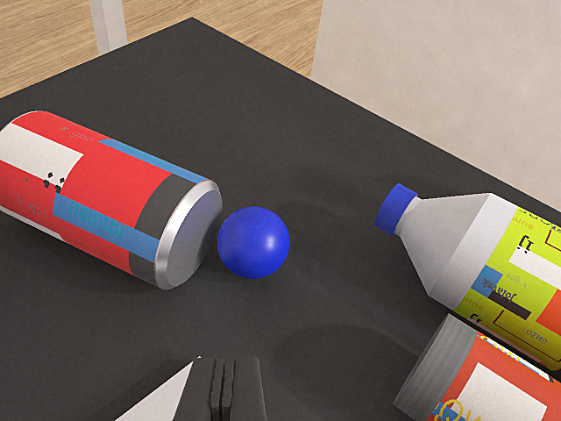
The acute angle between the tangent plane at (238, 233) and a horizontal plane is 35 degrees.
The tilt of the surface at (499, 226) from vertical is 76 degrees.
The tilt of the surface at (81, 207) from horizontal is 52 degrees.
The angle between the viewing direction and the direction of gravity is 42 degrees.
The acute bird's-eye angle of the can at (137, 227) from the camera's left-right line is 25 degrees.
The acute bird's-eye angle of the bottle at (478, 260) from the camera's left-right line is 36 degrees.
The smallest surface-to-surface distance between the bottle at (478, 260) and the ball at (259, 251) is 5.3cm.
